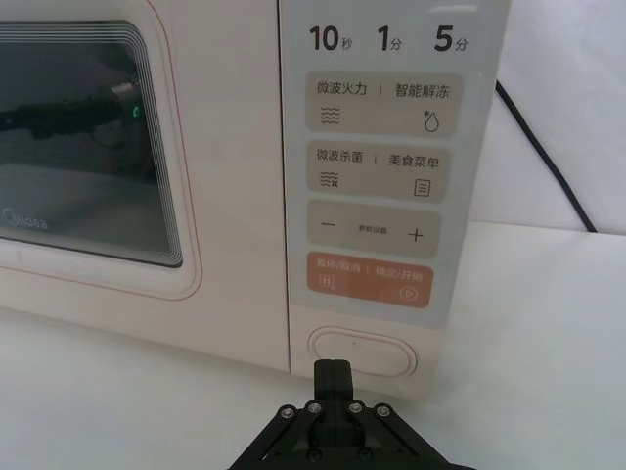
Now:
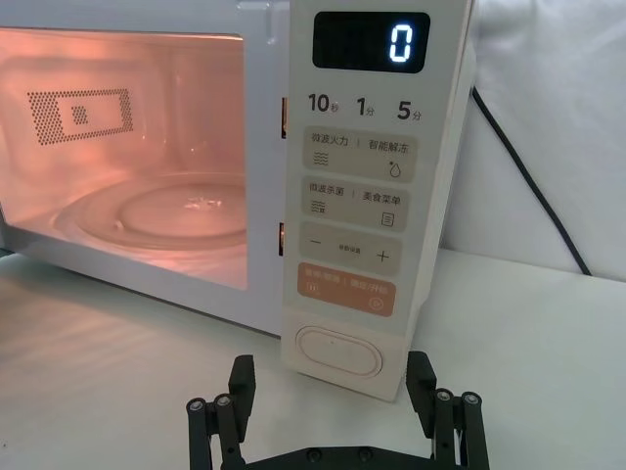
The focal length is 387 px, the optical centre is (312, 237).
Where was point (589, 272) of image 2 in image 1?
[594, 229]
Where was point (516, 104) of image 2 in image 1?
[513, 52]
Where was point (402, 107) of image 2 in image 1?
[441, 34]
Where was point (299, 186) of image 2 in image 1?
[303, 155]
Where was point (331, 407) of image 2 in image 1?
hidden
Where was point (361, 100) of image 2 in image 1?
[383, 29]
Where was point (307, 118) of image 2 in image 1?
[309, 62]
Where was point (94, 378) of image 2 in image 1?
[63, 417]
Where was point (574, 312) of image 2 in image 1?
[591, 274]
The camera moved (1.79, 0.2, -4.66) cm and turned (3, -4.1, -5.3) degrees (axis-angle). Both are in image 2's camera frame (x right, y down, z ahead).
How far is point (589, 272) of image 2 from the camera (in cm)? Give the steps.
In image 1: (594, 229)
Lens distortion: small
With the camera's turn undone = (594, 229) rotated by (-3, 4.1, 5.3) degrees = (638, 278)
Disparity in x = 638 - 589 = 49 px
Pixels from centre = 638 - 312 = 326 px
Depth = (focal length · move right - pixels from centre · move ahead) / disparity = (387 · 1.79 - 326 · (-4.66)) / 49 = (692.73 - (-1519.16)) / 49 = 2211.89 / 49 = 45.1 cm
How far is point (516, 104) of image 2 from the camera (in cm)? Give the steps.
In image 1: (513, 52)
Lens distortion: small
With the camera's turn undone = (513, 52) rotated by (-3, 4.1, 5.3) degrees = (560, 90)
Disparity in x = 560 - 516 = 44 px
Pixels from centre = 560 - 312 = 248 px
Depth = (focal length · move right - pixels from centre · move ahead) / disparity = (387 · 1.79 - 248 · (-4.66)) / 44 = (692.73 - (-1155.68)) / 44 = 1848.41 / 44 = 42.0 cm
